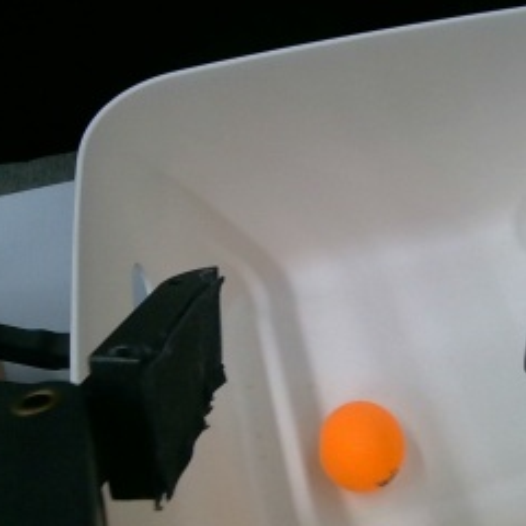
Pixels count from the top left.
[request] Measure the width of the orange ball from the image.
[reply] 1.6 in
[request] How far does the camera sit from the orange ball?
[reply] 8.7 in
